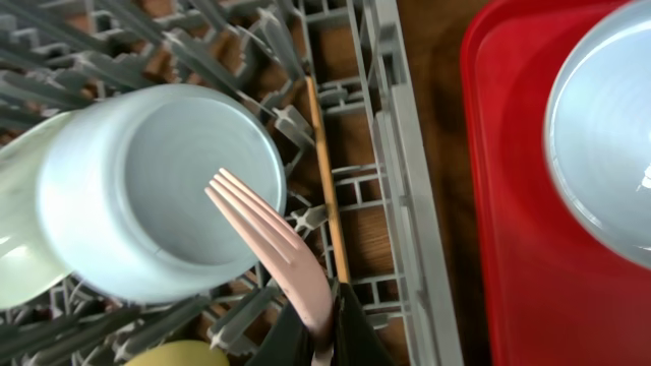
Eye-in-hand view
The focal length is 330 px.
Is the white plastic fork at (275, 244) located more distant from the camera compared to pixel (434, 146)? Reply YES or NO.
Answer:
NO
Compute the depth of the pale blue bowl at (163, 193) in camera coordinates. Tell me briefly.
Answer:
The pale blue bowl at (163, 193) is at a depth of 5.3 in.
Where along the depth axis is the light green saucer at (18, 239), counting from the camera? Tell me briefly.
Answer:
The estimated depth of the light green saucer at (18, 239) from the camera is 5.7 in.
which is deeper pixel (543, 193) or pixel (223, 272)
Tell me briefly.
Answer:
Of pixel (543, 193) and pixel (223, 272), the one sitting further away is pixel (543, 193).
